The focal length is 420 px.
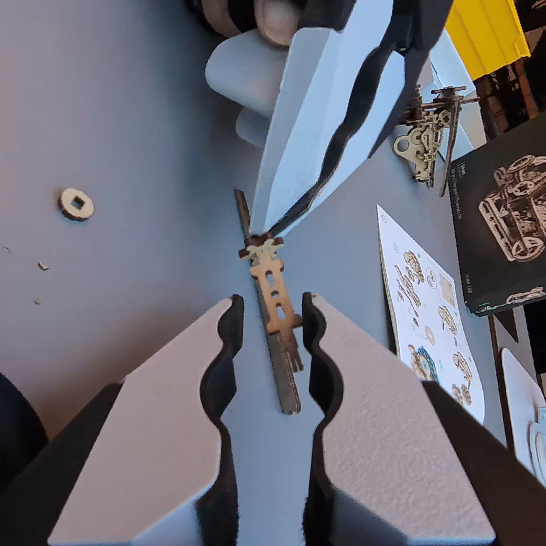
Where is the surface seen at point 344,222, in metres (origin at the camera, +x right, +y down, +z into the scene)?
(0.046, -0.029, 0.277)

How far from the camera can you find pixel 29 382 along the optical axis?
110 mm

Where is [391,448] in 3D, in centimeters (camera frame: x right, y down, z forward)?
(2.2, 3.3, 7.4)

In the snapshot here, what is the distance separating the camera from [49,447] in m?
0.075

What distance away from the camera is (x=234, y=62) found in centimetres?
17.0

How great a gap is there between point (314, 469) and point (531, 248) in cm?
39.8

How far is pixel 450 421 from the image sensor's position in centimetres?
8.0

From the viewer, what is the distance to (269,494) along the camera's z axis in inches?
6.05

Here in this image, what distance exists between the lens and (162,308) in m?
0.150

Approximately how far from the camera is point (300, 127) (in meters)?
0.144

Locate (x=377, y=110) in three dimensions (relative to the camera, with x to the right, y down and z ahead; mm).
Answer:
(43, -63, 182)

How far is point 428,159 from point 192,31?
0.239m

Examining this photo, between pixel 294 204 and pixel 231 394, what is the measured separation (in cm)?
7.3

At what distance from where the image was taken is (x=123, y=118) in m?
0.170

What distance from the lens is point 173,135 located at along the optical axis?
187 millimetres
